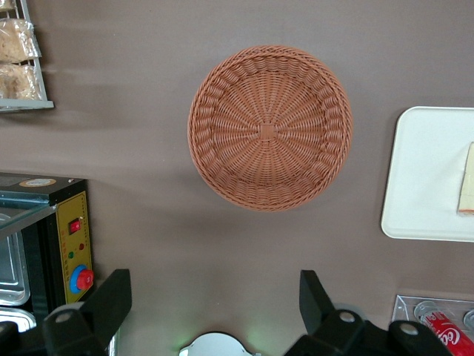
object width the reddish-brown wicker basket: 0.289 m
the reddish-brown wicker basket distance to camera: 0.550 m
